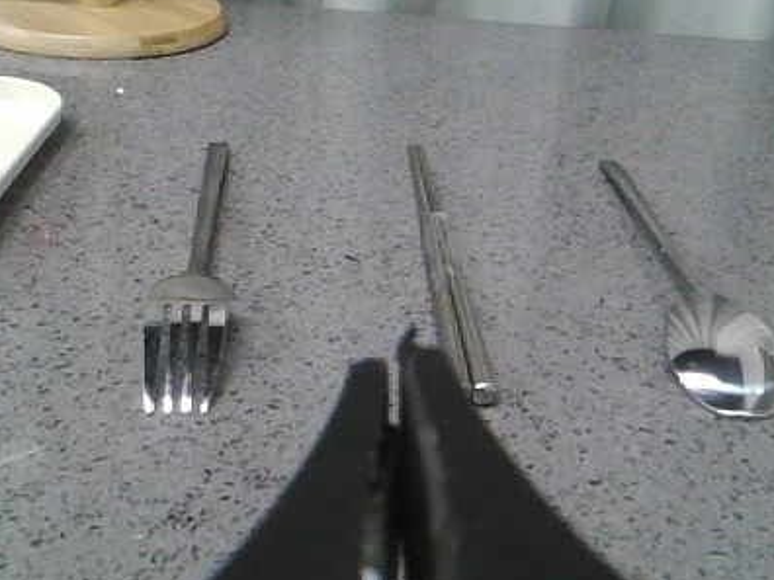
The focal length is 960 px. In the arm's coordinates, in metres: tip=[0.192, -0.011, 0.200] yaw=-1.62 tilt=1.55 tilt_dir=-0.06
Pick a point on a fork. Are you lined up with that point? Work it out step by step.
Fork: at (198, 295)
Spot straight below the gripper: below the picture
Offset right in the picture: about -0.056 m
Offset up in the picture: about 0.159 m
Picture right, in the arm's axes = (cos(yaw), sin(yaw)) = (cos(-1.62), sin(-1.62)) = (-0.049, -0.999)
Picture up, in the arm's axes = (-sin(yaw), cos(yaw)) = (0.999, -0.049)
Move = offset right * picture right + offset up * picture up = -0.056 * (-0.049, -0.999) + 0.159 * (0.999, -0.049) = (0.162, 0.048) m
Target = tip + move = (0.192, -0.011) + (0.162, 0.048) = (0.354, 0.037) m
Distance to move = sqrt(0.162^2 + 0.048^2) = 0.169 m
Lined up (within 0.02 m)? 0.169 >= 0.02, so no
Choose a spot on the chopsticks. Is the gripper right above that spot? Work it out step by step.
Chopsticks: at (446, 270)
Spot straight below the gripper: below the picture
Offset right in the picture: about 0.023 m
Offset up in the picture: about 0.206 m
Picture right, in the arm's axes = (cos(yaw), sin(yaw)) = (cos(-1.62), sin(-1.62)) = (-0.049, -0.999)
Picture up, in the arm's axes = (-sin(yaw), cos(yaw)) = (0.999, -0.049)
Move = offset right * picture right + offset up * picture up = 0.023 * (-0.049, -0.999) + 0.206 * (0.999, -0.049) = (0.205, -0.033) m
Target = tip + move = (0.192, -0.011) + (0.205, -0.033) = (0.397, -0.044) m
Distance to move = sqrt(0.205^2 + (-0.033)^2) = 0.208 m
Lined up (within 0.02 m)? 0.208 >= 0.02, so no
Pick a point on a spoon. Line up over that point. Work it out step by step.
Spoon: at (700, 307)
Spot straight below the gripper: below the picture
Offset right in the picture: about 0.107 m
Offset up in the picture: about 0.185 m
Picture right, in the arm's axes = (cos(yaw), sin(yaw)) = (cos(-1.62), sin(-1.62)) = (-0.049, -0.999)
Picture up, in the arm's axes = (-sin(yaw), cos(yaw)) = (0.999, -0.049)
Move = offset right * picture right + offset up * picture up = 0.107 * (-0.049, -0.999) + 0.185 * (0.999, -0.049) = (0.180, -0.116) m
Target = tip + move = (0.192, -0.011) + (0.180, -0.116) = (0.372, -0.127) m
Distance to move = sqrt(0.180^2 + (-0.116)^2) = 0.214 m
Lined up already (within 0.02 m)? 0.214 >= 0.02, so no
